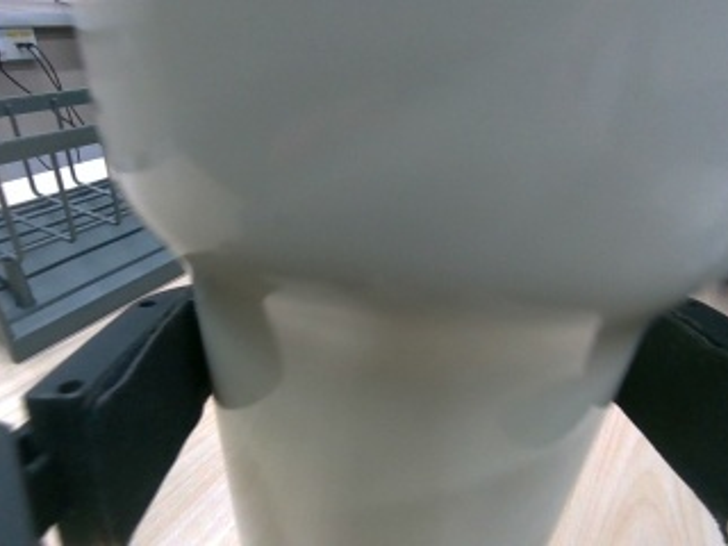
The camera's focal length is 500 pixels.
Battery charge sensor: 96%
Say whether the spot at pixel <12, 153> sits closer to the lens than the spot at pixel <46, 344> does. Return a boolean.
True

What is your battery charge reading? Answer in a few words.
96% charge

How far away does the spot at pixel <28, 51> sit from the point where this was shot?
Around 147.2 cm.

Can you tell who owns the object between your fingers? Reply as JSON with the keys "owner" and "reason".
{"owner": null, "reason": "The photo doesn't show who owns it."}

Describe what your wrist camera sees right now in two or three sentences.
A large, pale, smooth object that looks like a cup or tumbler fills most of the view, with dark gripper fingers on either side of it. Below it is a light wood-grain surface, and to the left is a grey rack or basket with wire bars. Some cables hang by the wall in the upper left.

In terms of depth, which comes first from the camera: the spot at pixel <185, 499> or the spot at pixel <3, 362>?
The spot at pixel <185, 499>.

Give me the range from the camera to the basket located at <1, 262>.
Around 24.4 cm.

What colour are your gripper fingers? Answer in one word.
Black

